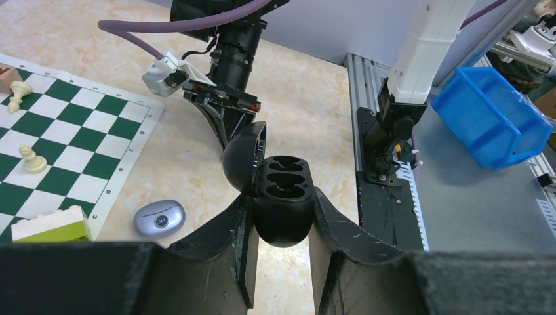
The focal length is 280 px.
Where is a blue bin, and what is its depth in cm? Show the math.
Location: (499, 125)
Edge pixels: (451, 82), (529, 157)
Size in the image = sqrt((529 - 451)^2 + (157 - 82)^2) = 108 px
Physical size: about 24.8 cm
Distance from the camera = focal length * physical size / size in the image = 280 * 24.8 / 108 = 64.3 cm
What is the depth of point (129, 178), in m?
0.405
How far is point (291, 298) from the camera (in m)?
0.381
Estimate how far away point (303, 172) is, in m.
0.124
